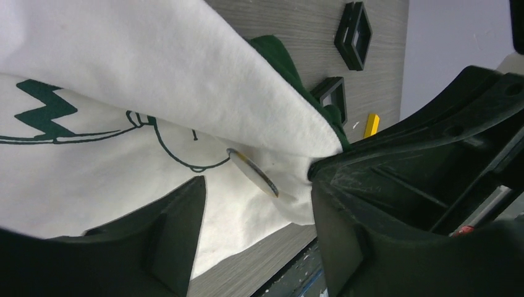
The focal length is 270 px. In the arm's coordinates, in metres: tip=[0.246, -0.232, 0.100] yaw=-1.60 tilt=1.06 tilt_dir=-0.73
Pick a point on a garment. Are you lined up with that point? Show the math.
Garment: at (139, 88)
Going straight down, the gripper lands at: (189, 166)
Error right in the picture ≈ -0.044 m
Error up in the picture ≈ 0.051 m
Picture right, in the arm's axes = (cos(yaw), sin(yaw)) = (cos(-1.60), sin(-1.60)) = (-0.029, -1.000)
Picture up, in the arm's axes = (-sin(yaw), cos(yaw)) = (1.000, -0.029)
Move = error right × picture right + error up × picture up = -0.044 × (-0.029, -1.000) + 0.051 × (1.000, -0.029) = (0.052, 0.043) m
Goal = tip + move = (0.246, -0.232) + (0.052, 0.043) = (0.298, -0.189) m
Distance to move = √(0.052² + 0.043²) = 0.067 m
Lined up (within 0.02 m)? 0.067 ≥ 0.02, so no
